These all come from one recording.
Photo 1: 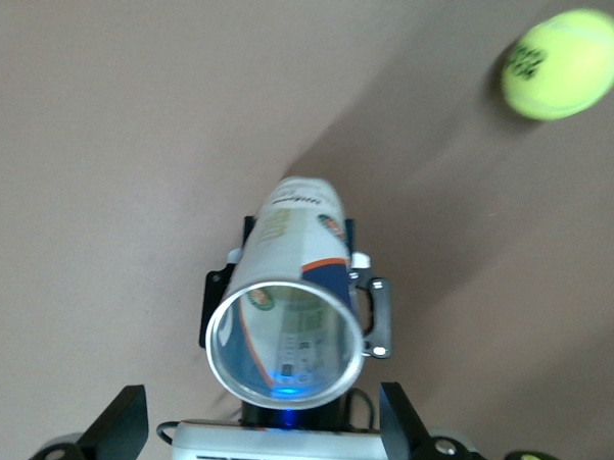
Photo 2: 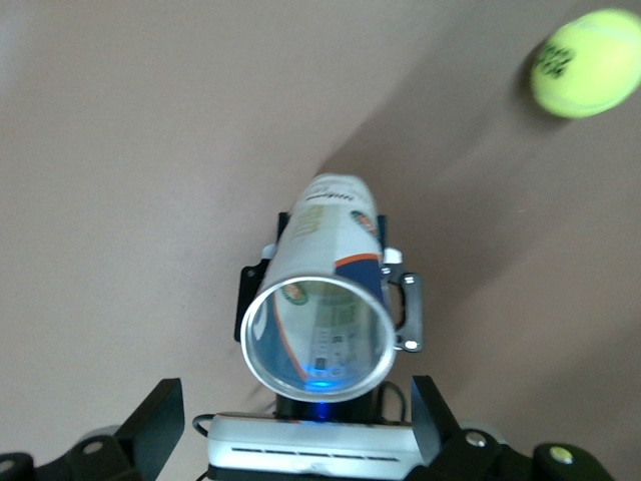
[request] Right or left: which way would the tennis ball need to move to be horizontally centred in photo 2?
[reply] left
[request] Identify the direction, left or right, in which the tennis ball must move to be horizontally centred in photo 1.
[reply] left
